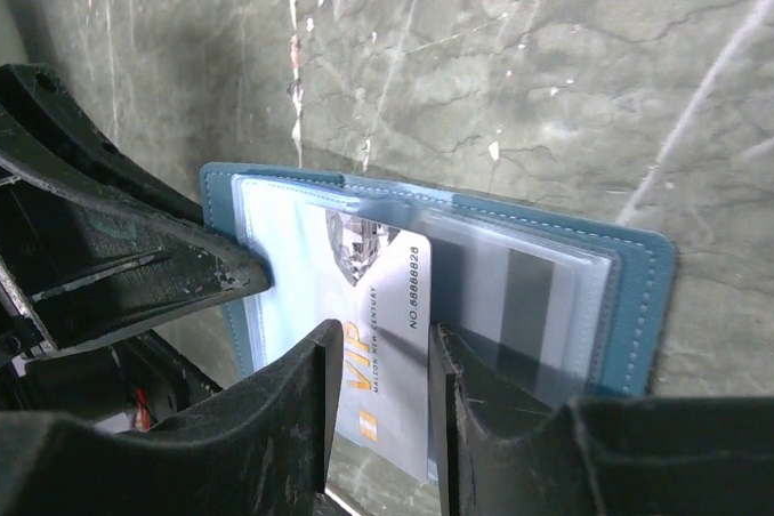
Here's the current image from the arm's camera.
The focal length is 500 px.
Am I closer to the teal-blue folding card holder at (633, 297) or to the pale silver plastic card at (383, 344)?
The pale silver plastic card.
